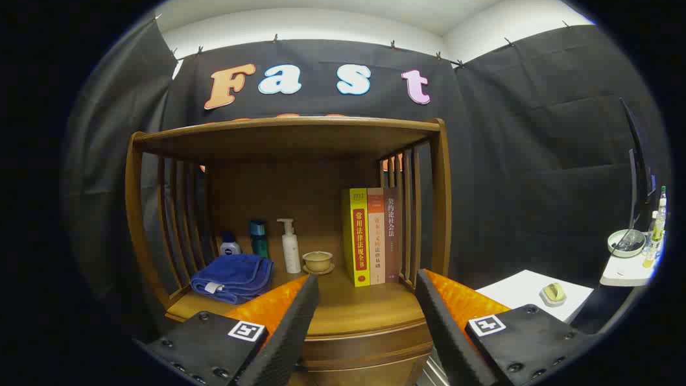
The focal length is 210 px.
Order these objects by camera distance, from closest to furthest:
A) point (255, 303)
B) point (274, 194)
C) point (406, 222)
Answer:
point (255, 303), point (406, 222), point (274, 194)

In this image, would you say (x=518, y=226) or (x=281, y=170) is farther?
(x=518, y=226)

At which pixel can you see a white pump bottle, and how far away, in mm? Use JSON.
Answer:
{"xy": [290, 246], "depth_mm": 588}

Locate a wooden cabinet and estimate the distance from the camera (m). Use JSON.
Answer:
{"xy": [288, 139], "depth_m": 0.384}

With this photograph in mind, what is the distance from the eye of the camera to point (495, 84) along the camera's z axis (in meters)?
0.911

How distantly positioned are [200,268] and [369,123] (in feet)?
1.955

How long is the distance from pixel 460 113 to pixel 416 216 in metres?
1.148

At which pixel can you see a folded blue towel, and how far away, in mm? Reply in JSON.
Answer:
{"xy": [233, 278], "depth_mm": 402}

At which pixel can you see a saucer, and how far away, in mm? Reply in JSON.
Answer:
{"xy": [323, 272], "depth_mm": 558}

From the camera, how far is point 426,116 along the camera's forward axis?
1094mm

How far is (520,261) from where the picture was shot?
81.0 centimetres

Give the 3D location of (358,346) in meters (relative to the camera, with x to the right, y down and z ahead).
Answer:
(0.017, 0.308, 0.278)

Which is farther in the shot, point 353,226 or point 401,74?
point 401,74

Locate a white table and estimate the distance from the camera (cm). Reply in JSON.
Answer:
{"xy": [532, 288], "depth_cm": 42.6}

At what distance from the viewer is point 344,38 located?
106.5 centimetres

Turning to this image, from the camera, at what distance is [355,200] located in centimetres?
48.8

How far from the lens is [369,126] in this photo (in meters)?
0.321

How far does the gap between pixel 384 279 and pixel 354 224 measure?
0.608 ft

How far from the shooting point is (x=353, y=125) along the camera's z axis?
318mm

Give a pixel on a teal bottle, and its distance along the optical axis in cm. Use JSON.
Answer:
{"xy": [259, 238], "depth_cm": 57.6}

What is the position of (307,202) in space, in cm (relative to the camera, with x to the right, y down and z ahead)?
(-10.8, 3.4, 64.3)

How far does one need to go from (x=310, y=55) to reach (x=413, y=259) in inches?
50.07

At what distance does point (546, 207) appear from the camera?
2.266 feet
